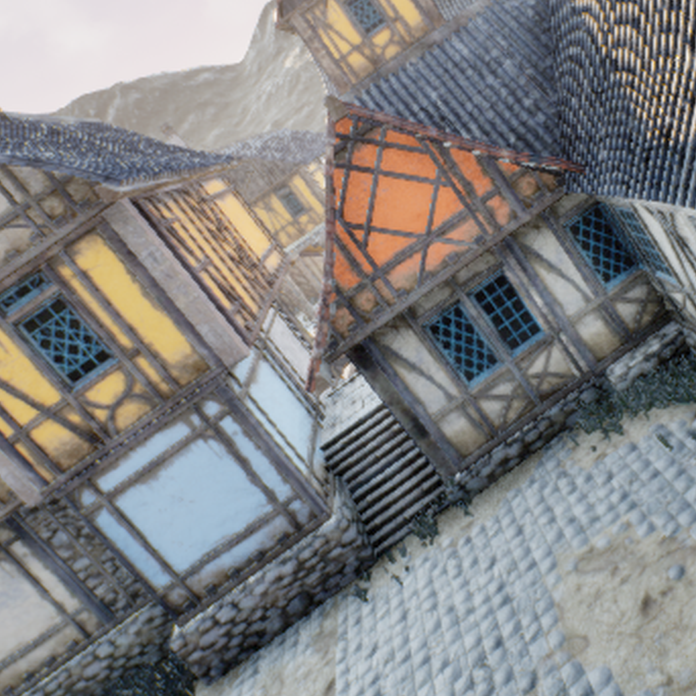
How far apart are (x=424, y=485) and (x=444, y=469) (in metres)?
0.78

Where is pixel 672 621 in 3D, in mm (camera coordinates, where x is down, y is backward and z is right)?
(2748, -6866, 3355)

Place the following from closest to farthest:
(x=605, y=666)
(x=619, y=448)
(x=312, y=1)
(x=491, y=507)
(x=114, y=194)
1. (x=605, y=666)
2. (x=114, y=194)
3. (x=619, y=448)
4. (x=491, y=507)
5. (x=312, y=1)

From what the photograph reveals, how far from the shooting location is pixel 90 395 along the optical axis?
10881 millimetres

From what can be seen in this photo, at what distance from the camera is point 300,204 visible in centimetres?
3226

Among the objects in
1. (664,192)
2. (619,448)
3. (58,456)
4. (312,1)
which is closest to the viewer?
(664,192)

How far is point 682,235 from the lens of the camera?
7359 millimetres

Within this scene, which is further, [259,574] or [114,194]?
[259,574]

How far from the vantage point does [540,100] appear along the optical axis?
9.64 metres

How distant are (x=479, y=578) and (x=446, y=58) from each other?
8153 mm

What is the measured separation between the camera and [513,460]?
1079cm

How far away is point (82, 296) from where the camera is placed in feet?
34.1

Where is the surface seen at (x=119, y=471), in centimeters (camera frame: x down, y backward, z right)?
(177, -1119, -343)

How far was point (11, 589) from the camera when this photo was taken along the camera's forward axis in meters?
13.6

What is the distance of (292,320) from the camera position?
56.3 feet

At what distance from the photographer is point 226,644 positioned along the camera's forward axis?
11833 mm

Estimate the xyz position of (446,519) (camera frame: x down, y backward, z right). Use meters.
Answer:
(2.67, -11.03, 1.67)

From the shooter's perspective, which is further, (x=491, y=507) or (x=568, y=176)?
(x=491, y=507)

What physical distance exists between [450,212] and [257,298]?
5.07 meters

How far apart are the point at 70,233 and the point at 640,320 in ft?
29.1

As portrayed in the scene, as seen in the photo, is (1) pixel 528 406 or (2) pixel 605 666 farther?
(1) pixel 528 406

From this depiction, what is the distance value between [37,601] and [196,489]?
14.9ft

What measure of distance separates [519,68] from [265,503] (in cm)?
825
